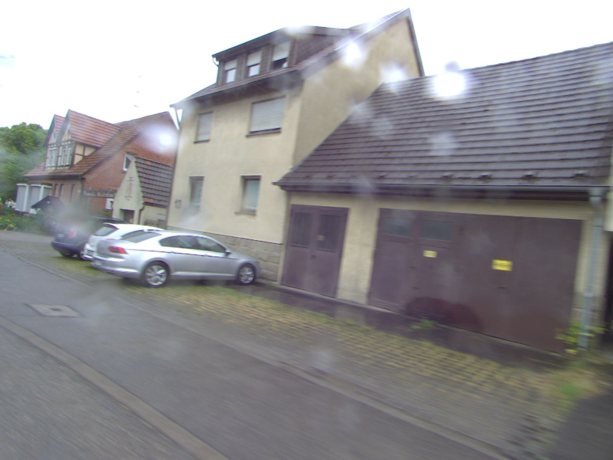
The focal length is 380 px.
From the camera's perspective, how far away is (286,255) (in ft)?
40.9

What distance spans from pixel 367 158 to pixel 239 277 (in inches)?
203

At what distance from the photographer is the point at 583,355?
660 centimetres

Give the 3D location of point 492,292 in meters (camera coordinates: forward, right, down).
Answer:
(8.00, 4.05, 1.31)

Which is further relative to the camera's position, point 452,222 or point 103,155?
point 103,155

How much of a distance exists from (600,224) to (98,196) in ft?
85.4

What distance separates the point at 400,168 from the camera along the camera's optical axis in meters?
10.0

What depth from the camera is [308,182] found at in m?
11.3

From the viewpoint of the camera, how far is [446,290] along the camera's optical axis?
870cm

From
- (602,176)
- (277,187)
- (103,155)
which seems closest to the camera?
(602,176)

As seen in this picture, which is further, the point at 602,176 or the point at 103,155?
the point at 103,155

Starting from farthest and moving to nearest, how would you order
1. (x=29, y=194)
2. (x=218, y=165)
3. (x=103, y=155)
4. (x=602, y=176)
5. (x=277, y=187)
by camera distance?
1. (x=29, y=194)
2. (x=103, y=155)
3. (x=218, y=165)
4. (x=277, y=187)
5. (x=602, y=176)

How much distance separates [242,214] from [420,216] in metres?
7.17

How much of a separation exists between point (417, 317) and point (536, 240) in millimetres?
3151

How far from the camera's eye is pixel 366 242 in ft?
34.2

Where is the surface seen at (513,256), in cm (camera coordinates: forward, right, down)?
(779, 441, 54)

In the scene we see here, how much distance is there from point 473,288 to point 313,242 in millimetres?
5028

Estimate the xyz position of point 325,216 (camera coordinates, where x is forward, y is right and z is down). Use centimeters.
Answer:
(1160, 60, -39)

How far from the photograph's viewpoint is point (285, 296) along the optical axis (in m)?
10.4

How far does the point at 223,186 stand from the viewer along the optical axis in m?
15.4

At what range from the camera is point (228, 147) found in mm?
15436

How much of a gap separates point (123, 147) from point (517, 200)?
2744 cm
